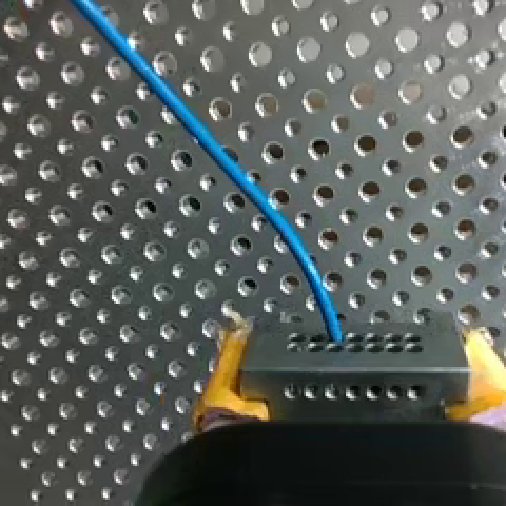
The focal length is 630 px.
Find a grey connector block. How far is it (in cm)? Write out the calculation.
Location: (388, 374)
Edges: (240, 373), (466, 365)
Size in pixels = √((466 - 240)² + (373 - 365)²) = 226 px
Physical size ≈ 4.0 cm
Depth = focal length × physical size / size in pixels = 630 × 4.0 / 226 = 11.2 cm
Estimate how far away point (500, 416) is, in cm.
11.3
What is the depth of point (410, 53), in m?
0.253
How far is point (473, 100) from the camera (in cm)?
25.7
